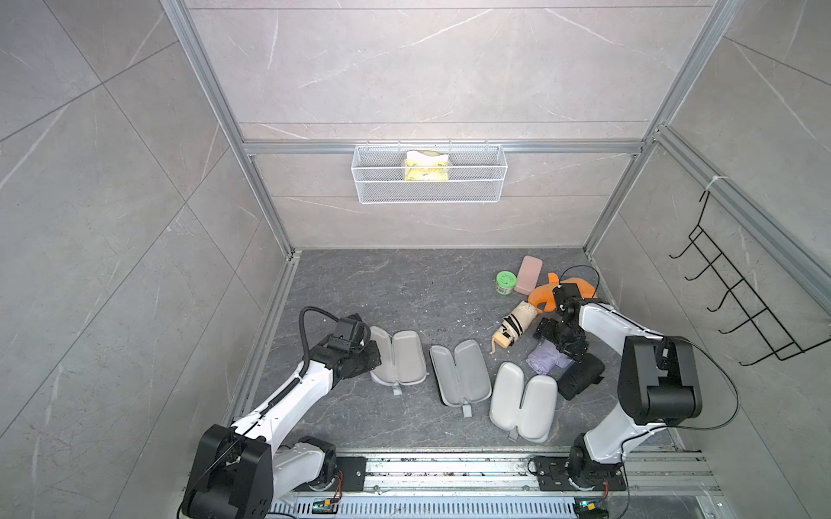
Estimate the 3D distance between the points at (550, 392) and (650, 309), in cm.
42.8
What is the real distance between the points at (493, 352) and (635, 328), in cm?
45.1
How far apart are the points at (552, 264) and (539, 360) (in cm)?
42.4
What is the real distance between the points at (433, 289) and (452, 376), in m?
0.322
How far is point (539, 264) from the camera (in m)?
1.151
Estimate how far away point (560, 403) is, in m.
0.863
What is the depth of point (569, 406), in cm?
85.7
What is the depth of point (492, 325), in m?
1.016
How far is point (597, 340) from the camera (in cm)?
98.2
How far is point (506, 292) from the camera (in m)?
1.079
